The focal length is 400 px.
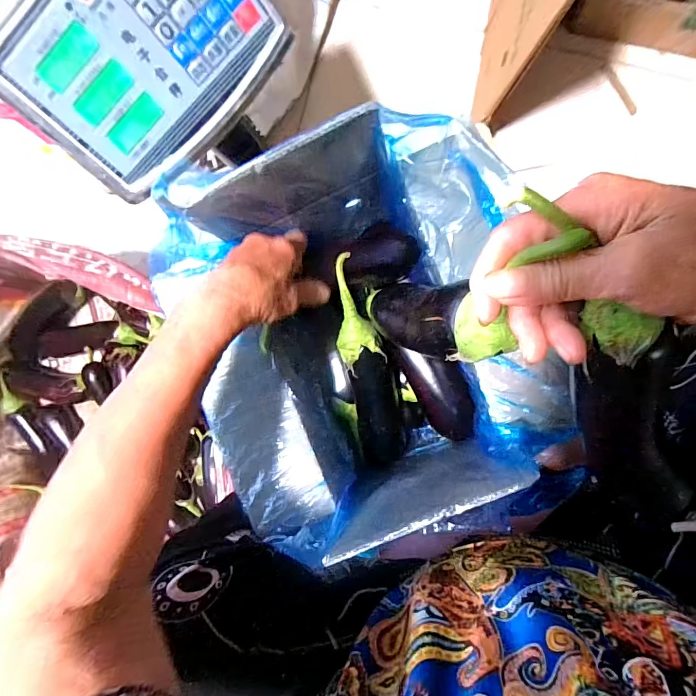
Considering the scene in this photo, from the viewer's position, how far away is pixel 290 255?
34.0cm

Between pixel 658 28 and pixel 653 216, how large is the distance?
0.638m

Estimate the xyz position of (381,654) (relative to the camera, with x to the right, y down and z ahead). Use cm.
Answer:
(2.6, 23.3, 27.8)

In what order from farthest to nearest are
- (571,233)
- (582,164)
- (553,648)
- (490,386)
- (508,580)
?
(582,164)
(490,386)
(508,580)
(553,648)
(571,233)

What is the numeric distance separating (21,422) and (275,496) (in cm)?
68.6

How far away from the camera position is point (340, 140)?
12.74 inches

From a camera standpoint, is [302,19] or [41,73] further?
[302,19]

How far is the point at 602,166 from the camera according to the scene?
0.633 metres

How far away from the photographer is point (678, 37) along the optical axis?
57.1cm

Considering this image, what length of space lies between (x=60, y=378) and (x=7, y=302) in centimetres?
22.4

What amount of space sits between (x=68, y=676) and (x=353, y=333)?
0.318 metres

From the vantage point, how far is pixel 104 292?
0.547 meters

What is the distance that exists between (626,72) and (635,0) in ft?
0.280

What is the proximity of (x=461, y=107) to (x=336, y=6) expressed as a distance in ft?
0.849

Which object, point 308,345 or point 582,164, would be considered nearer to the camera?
point 308,345

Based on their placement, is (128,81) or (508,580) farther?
(128,81)

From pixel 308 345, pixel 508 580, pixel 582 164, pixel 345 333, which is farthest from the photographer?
pixel 582 164

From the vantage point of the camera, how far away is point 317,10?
0.658 metres

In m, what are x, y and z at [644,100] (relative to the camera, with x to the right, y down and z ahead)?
(0.447, -0.366, 0.608)

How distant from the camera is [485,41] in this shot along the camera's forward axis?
642 mm

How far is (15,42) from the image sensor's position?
1.163 feet

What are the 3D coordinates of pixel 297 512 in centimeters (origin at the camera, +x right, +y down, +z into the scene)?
(-4.9, 16.5, 38.1)

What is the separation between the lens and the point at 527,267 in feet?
0.615
